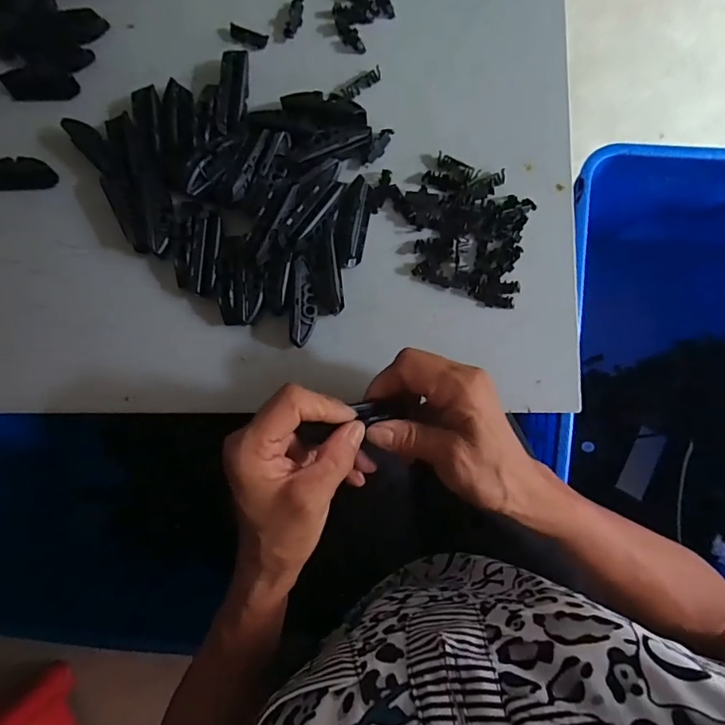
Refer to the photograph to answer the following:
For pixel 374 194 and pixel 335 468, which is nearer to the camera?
pixel 335 468

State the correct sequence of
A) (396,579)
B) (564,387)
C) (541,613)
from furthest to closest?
(396,579) > (564,387) > (541,613)

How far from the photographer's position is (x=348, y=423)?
27.7 centimetres

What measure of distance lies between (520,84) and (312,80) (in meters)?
0.170

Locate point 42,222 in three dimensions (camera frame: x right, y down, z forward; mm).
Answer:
(-287, -125, 417)

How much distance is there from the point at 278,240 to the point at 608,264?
728 mm

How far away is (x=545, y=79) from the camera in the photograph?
0.366 meters

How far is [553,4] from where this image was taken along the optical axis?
0.371 metres

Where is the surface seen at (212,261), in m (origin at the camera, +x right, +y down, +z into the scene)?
(-0.121, -0.081, 0.373)

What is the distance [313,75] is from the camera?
0.393m

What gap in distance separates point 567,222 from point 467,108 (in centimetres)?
12.4

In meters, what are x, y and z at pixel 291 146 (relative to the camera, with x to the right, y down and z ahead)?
(-0.057, -0.171, 0.369)

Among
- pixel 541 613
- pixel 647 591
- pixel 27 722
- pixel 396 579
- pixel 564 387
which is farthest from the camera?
pixel 27 722

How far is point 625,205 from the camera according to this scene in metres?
0.822

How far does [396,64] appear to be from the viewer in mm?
385

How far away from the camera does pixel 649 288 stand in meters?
0.852

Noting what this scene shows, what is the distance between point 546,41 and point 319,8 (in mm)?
190

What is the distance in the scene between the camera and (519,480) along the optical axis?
10.73 inches

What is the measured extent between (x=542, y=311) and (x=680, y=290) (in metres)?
0.661

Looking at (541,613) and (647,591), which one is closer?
(541,613)

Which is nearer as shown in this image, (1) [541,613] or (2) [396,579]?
(1) [541,613]

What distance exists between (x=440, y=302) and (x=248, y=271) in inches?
6.07

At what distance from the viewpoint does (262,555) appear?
0.260 metres
